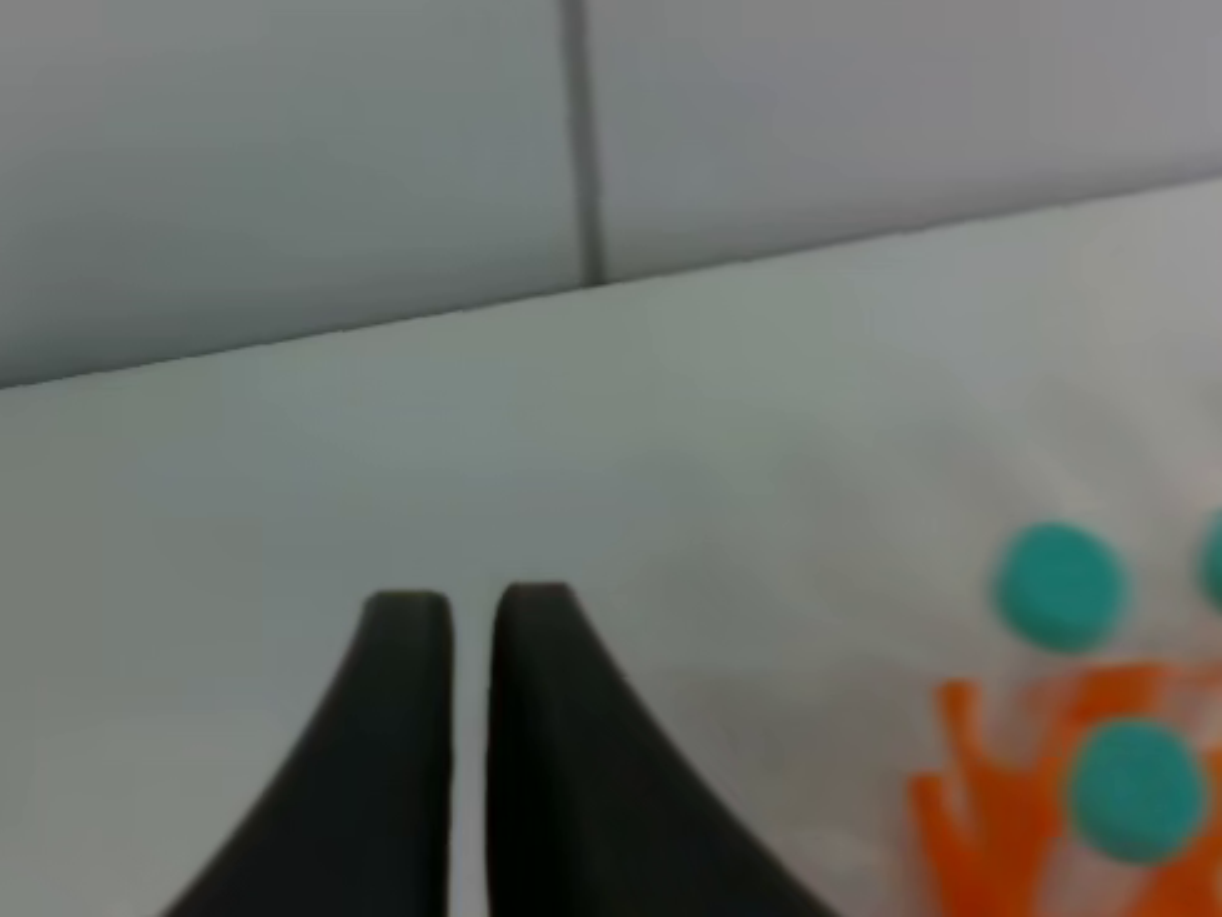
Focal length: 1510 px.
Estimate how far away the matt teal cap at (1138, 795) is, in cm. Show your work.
True span ≈ 2.5 cm
Edge pixels: (1138, 720), (1138, 863)
Span in the image = 863 − 720 = 143 px
Depth = focal length × true span ÷ span in the image = 1510 × 2.5 ÷ 143 = 26.4 cm
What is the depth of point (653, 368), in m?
0.46
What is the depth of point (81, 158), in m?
0.43
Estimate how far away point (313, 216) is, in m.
0.47
